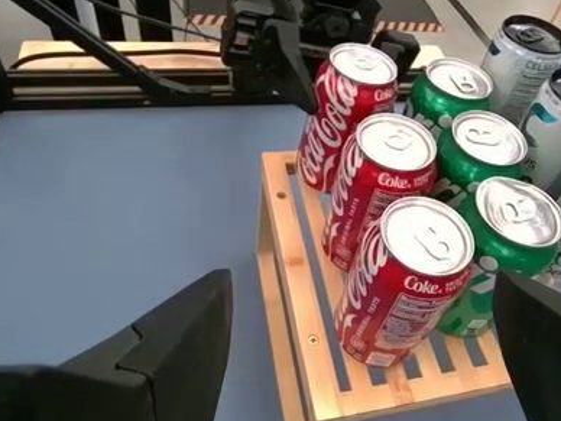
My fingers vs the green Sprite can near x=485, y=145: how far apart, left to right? Right 3.9 in.
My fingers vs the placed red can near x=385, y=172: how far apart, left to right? Right 1.0 in.
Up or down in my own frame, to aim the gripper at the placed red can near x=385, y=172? Down.
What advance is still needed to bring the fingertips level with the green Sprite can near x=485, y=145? 8.8 in.
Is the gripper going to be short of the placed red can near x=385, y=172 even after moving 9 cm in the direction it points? Yep.
